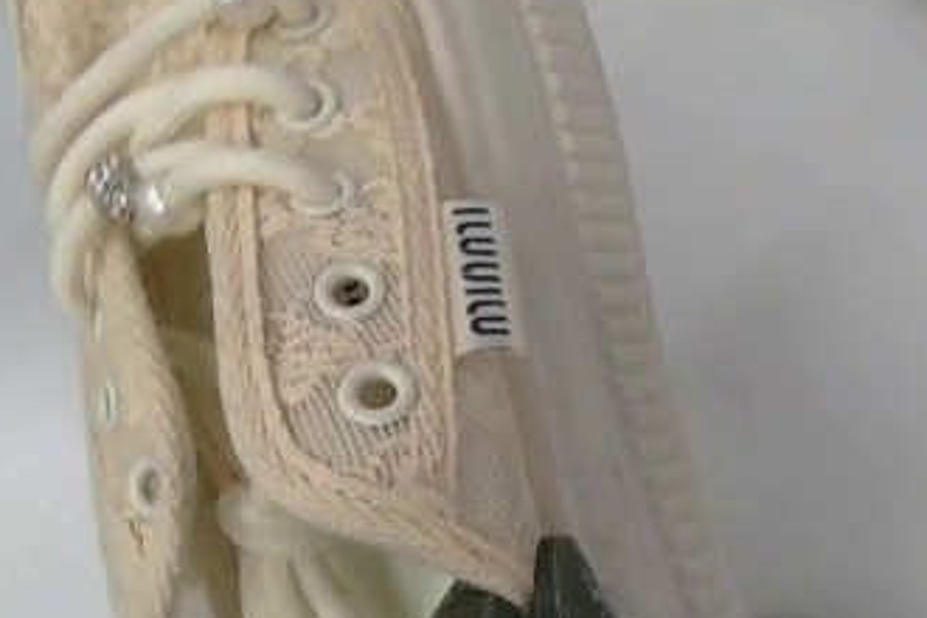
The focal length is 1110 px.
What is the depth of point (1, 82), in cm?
44.7
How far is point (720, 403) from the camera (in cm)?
37.9
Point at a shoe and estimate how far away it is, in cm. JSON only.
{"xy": [346, 262], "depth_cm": 14.5}
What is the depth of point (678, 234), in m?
0.394
